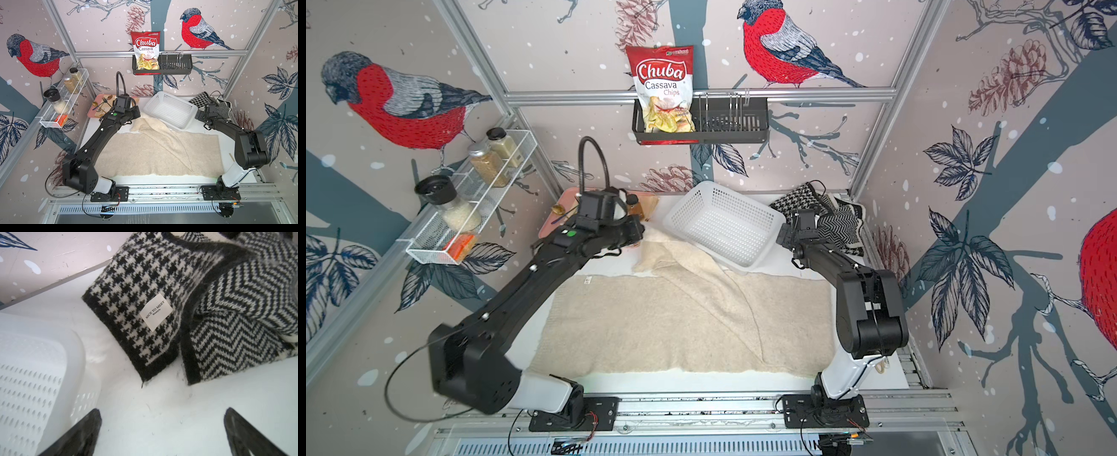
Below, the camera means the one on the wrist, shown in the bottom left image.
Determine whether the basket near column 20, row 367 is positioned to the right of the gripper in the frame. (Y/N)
N
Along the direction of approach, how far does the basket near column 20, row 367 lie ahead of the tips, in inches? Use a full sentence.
The forward offset of the basket near column 20, row 367 from the gripper's fingertips along the tool axis is 4.1 inches.
